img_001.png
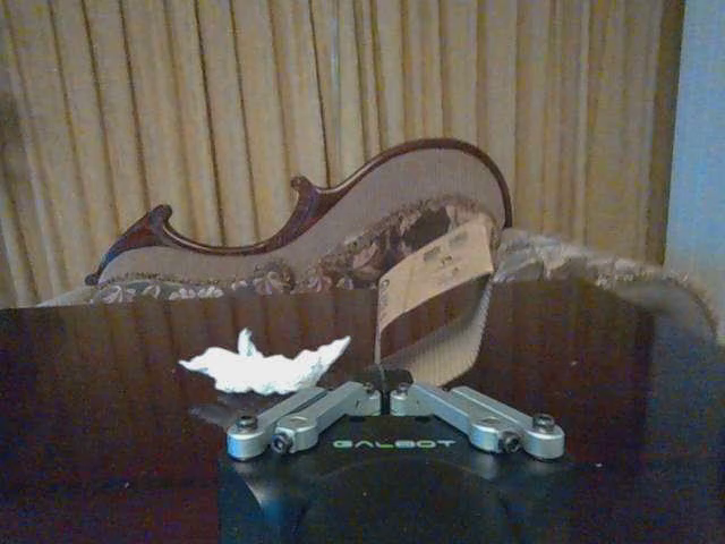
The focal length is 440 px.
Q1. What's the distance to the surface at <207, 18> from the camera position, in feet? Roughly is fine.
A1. 7 ft

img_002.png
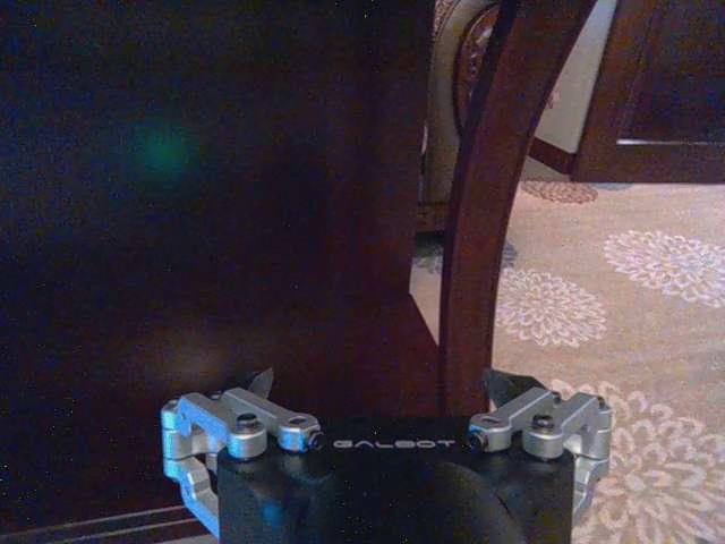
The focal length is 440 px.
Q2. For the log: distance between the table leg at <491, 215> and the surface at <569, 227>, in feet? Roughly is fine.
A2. 4 ft

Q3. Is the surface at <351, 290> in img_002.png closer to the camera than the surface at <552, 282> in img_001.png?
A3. no

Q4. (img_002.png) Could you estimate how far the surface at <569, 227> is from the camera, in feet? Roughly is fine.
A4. 5 ft

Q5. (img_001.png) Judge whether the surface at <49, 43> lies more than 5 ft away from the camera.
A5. yes

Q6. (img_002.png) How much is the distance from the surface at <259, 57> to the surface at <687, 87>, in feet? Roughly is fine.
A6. 6 ft

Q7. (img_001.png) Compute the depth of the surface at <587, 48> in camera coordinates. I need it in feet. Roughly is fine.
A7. 7 ft

